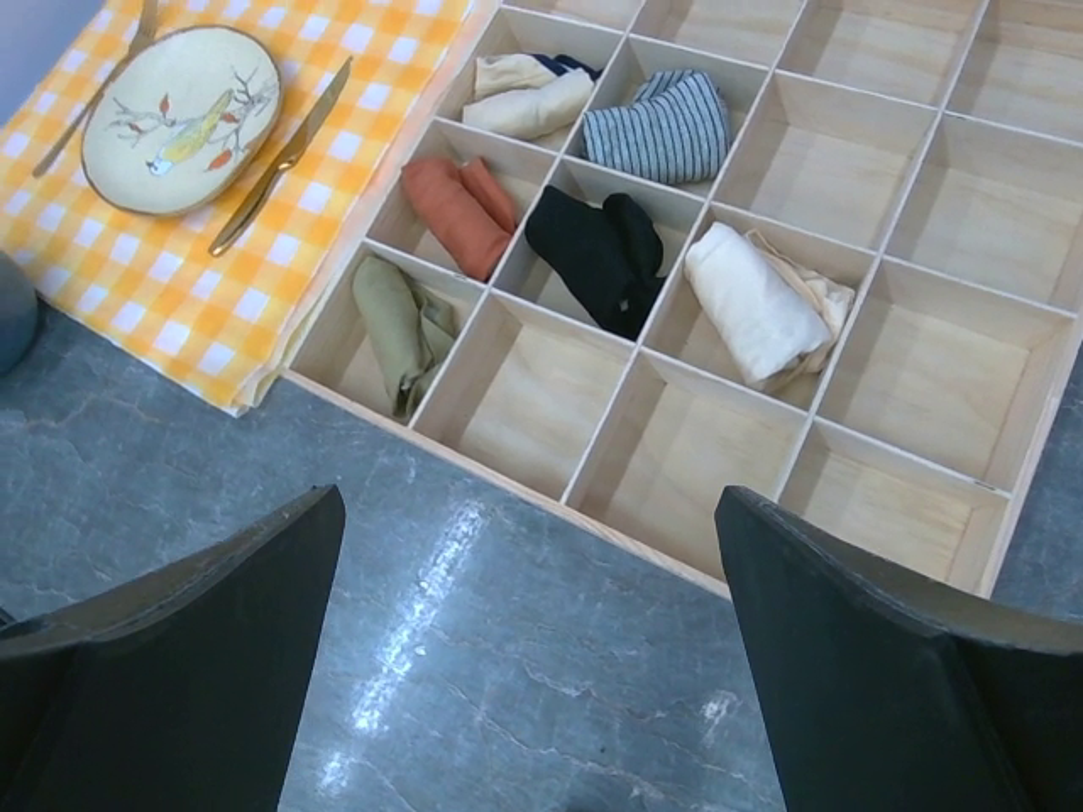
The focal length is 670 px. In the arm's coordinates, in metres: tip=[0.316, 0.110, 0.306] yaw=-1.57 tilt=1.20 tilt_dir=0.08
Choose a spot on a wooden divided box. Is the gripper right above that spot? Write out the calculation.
Wooden divided box: pixel (855, 447)
Spot straight below the gripper: (627, 583)
Offset right in the picture: about 0.138 m
Offset up in the picture: about 0.071 m
Picture right, in the arm's axes = (cos(yaw), sin(yaw)) = (cos(-1.57), sin(-1.57)) = (0.001, -1.000)
Picture up, in the arm's axes = (-sin(yaw), cos(yaw)) = (1.000, 0.001)
Move = offset right * picture right + offset up * picture up = 0.138 * (0.001, -1.000) + 0.071 * (1.000, 0.001) = (0.071, -0.138) m
Target = tip + move = (0.316, 0.110) + (0.071, -0.138) = (0.387, -0.028) m
Distance to move = sqrt(0.071^2 + (-0.138)^2) = 0.155 m
Lined up (within 0.02 m)? 0.155 >= 0.02, so no
